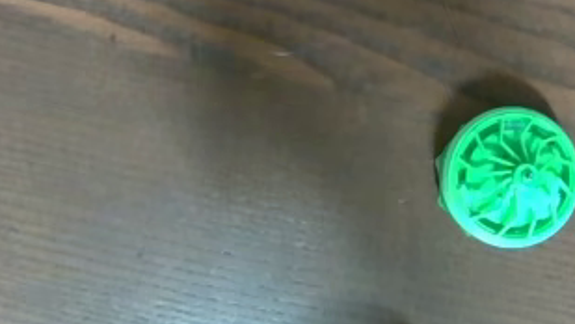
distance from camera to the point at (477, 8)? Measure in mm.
Estimated at 246 millimetres.
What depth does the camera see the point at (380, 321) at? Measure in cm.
The point at (380, 321) sits about 24 centimetres away.
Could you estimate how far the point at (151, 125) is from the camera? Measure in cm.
The camera is 25 centimetres from the point at (151, 125).
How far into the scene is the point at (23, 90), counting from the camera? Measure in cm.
Its depth is about 25 centimetres.
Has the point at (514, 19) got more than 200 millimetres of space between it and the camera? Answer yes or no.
Yes
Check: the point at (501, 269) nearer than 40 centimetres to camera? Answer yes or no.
Yes
